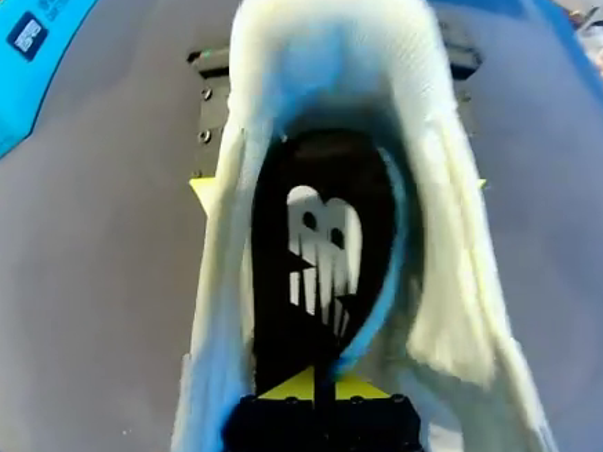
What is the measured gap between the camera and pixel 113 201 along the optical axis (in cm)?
16.9

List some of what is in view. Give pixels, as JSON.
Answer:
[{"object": "shoe", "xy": [465, 277]}, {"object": "black insole", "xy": [320, 250]}]

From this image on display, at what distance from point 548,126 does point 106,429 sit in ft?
1.320

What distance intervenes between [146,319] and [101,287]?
44 millimetres

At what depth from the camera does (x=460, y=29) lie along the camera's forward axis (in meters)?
0.097

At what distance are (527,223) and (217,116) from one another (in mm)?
184

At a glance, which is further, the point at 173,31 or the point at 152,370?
the point at 173,31

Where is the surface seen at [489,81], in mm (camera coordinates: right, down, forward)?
(135, -112, 165)

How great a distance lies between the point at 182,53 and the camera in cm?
19.1

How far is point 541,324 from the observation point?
130 millimetres

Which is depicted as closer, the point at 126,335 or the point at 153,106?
the point at 126,335

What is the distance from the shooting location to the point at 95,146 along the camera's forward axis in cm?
18.2

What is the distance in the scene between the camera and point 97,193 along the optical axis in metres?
0.172

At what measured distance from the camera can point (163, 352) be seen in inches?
5.79

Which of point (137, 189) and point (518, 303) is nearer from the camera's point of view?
point (518, 303)

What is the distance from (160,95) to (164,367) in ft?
0.605

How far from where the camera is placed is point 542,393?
0.119 metres

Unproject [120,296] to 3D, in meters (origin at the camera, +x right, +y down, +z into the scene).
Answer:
(-0.116, 0.041, 0.156)
